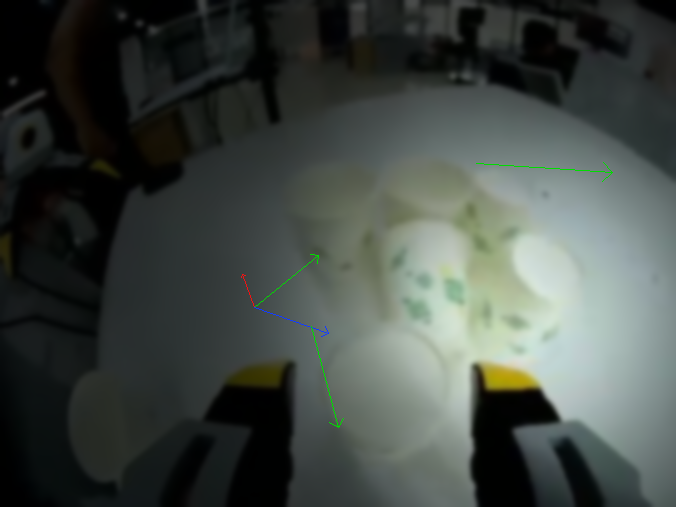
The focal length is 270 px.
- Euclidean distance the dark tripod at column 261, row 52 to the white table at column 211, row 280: 59 cm
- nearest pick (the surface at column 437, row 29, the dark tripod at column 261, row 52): the dark tripod at column 261, row 52
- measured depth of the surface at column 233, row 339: 21 cm
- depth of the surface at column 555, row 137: 43 cm
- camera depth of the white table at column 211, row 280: 26 cm
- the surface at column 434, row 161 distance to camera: 21 cm
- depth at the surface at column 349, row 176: 21 cm
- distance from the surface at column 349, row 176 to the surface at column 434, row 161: 7 cm
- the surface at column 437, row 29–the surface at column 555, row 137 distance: 499 cm
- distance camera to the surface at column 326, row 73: 425 cm
